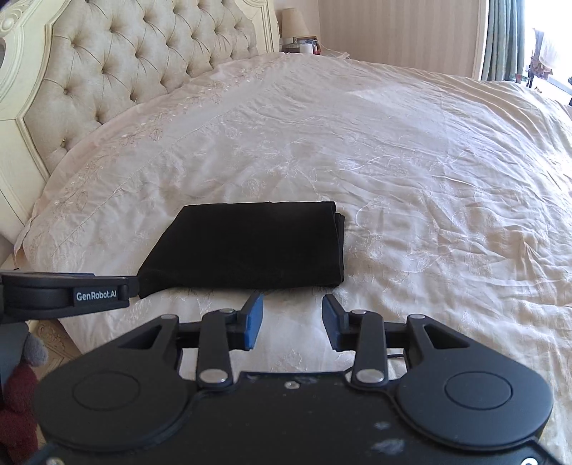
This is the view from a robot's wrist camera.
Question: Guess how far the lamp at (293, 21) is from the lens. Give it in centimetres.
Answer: approx. 149.8cm

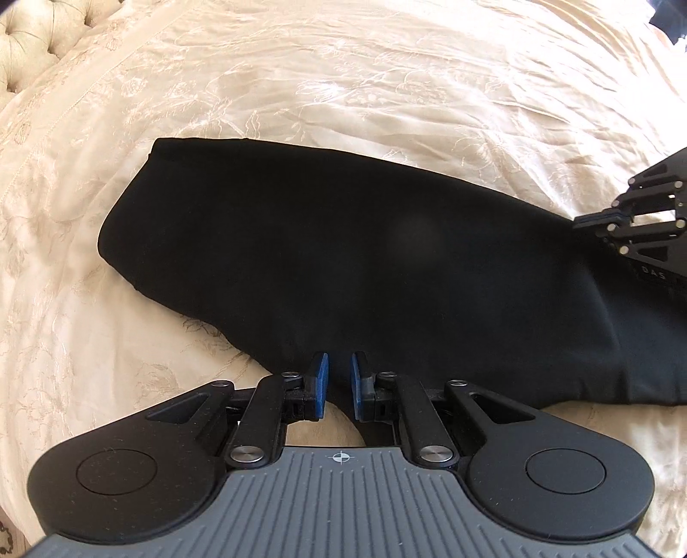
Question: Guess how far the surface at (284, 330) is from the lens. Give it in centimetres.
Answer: approx. 19.3cm

